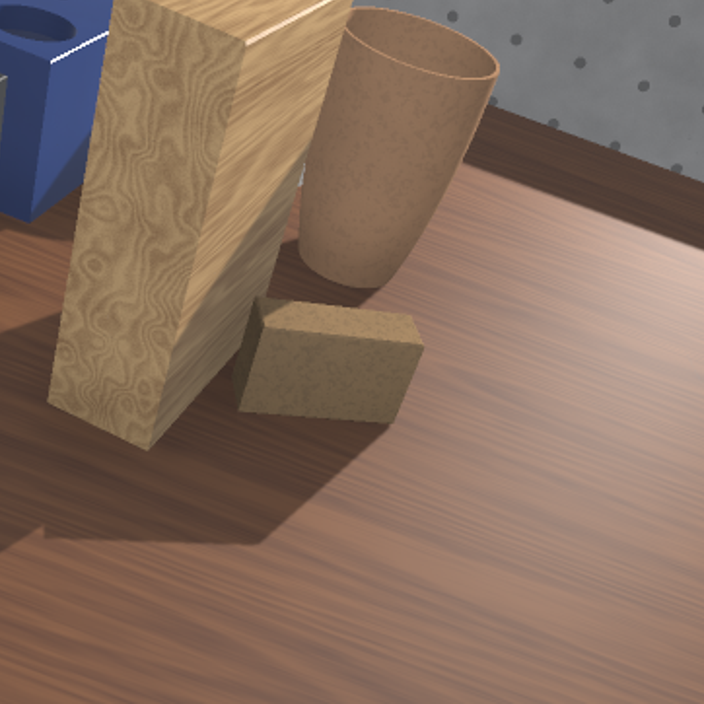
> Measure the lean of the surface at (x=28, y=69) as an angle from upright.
around 0°
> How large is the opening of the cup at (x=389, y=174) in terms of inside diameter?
around 6.5cm
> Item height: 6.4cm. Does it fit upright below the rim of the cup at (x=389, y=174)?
yes
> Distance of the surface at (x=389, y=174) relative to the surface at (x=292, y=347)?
around 10.0cm
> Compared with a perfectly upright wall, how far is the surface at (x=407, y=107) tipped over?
around 1°
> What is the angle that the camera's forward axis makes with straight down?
around 56°
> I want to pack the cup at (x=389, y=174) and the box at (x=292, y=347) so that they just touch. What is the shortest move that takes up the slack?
around 6.5cm
